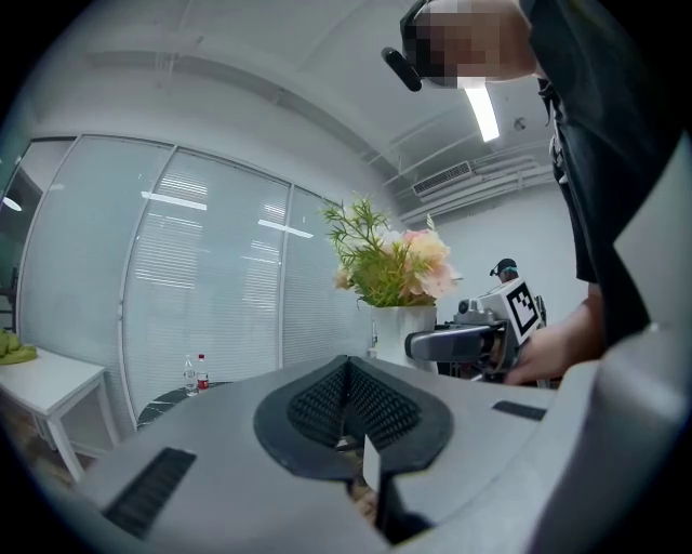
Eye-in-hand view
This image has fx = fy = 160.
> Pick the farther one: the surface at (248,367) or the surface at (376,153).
The surface at (376,153)
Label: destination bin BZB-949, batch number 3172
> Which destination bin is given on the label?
BZB-949
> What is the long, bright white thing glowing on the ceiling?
A ceiling light
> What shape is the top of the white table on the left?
The white table's top looks rectangular.
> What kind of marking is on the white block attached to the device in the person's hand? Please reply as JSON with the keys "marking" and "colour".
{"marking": "square blocky fiducial code", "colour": "black and white"}
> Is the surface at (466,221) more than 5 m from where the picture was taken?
No
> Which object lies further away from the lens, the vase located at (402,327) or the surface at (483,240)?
The surface at (483,240)
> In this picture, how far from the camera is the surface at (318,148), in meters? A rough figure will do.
1.7 m
